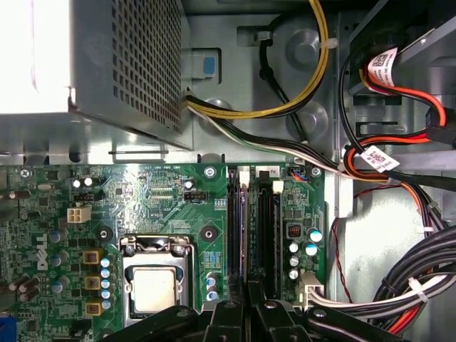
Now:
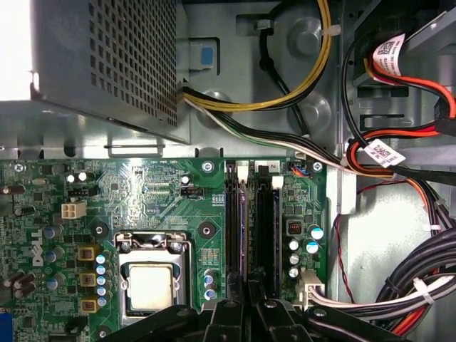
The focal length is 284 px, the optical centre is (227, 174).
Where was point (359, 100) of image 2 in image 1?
[355, 108]
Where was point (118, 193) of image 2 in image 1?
[123, 198]
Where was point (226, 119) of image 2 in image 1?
[228, 126]
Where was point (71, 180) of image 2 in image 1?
[77, 185]
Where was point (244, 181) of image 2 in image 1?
[246, 186]
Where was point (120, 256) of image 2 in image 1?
[124, 259]
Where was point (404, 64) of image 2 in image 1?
[397, 75]
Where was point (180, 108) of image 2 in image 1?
[184, 116]
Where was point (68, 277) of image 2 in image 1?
[72, 281]
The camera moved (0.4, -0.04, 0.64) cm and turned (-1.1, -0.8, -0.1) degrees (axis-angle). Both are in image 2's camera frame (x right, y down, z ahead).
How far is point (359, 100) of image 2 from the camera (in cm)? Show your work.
In image 1: (355, 108)
Lens distortion: small
Corrected for the turn = (355, 108) rotated by (1.1, 0.8, 0.1) degrees = (361, 102)
Shift in x = 361 - 359 = 2 px, too small to triangulate
Depth by eye ≈ 18.8 cm
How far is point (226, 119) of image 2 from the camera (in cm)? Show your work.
In image 1: (228, 126)
Lens distortion: small
Corrected for the turn = (228, 126) rotated by (1.1, 0.8, 0.1) degrees = (232, 120)
Shift in x = 232 - 226 = 6 px, too small to triangulate
Depth by eye ≈ 18.1 cm
